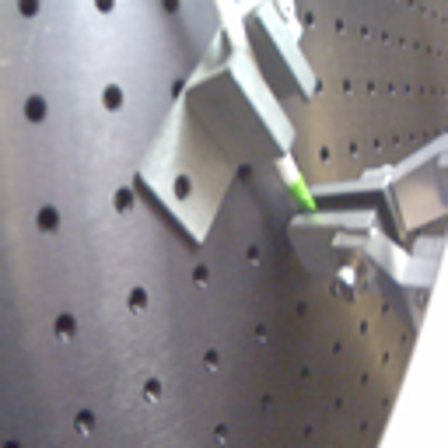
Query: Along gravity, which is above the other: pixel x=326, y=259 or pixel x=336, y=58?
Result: pixel x=326, y=259
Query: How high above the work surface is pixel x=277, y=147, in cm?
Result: approx. 2.7 centimetres
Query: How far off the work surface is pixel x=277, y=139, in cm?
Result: approx. 2.9 centimetres
